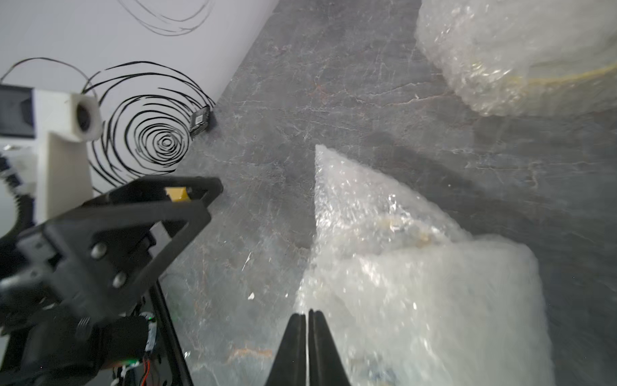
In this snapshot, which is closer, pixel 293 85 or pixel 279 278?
pixel 279 278

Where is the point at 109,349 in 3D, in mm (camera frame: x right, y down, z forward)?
(-269, 197, 303)

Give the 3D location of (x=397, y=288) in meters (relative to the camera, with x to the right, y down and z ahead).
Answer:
(0.056, 0.055, 0.141)

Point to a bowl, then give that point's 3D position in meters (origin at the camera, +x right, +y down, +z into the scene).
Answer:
(567, 76), at (0.167, -0.070, 0.148)

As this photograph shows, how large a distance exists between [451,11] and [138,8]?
1.741 ft

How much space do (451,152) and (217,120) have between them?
0.438 meters

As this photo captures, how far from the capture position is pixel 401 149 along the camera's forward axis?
25.1cm

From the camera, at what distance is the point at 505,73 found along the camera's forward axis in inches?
6.14

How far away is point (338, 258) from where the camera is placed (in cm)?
17.1

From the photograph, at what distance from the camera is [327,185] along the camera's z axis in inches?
7.45

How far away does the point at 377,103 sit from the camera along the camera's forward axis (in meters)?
0.286

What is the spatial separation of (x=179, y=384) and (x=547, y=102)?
479 mm

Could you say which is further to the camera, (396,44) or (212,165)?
(212,165)

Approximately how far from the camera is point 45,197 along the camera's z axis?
0.131 metres

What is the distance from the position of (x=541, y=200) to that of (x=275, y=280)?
0.867ft

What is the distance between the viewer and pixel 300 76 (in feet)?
1.254

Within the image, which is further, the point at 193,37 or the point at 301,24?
the point at 193,37

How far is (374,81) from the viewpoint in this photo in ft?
0.982
